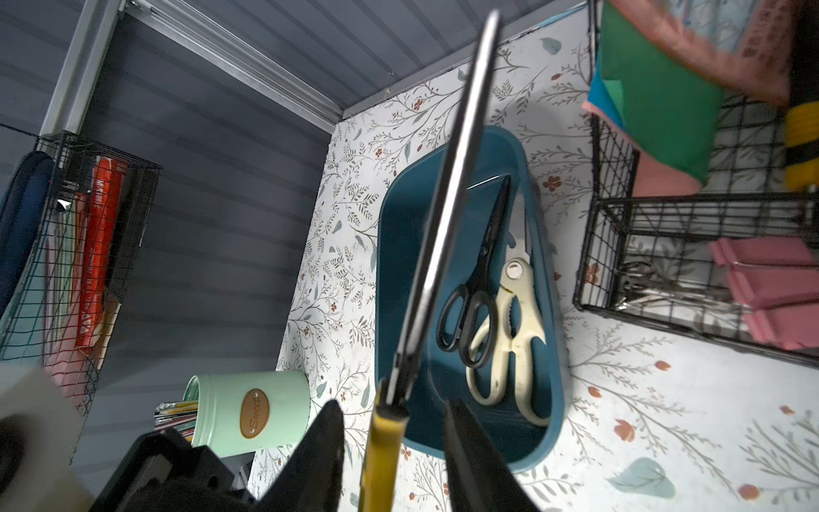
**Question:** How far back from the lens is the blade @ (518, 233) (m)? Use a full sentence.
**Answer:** Looking through the camera, the blade @ (518, 233) is about 0.259 meters away.

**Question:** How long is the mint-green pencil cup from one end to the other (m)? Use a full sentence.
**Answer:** The overall length of the mint-green pencil cup works out to 0.149 meters.

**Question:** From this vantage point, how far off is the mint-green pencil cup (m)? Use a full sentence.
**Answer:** The estimated depth of the mint-green pencil cup from the camera is 0.401 meters.

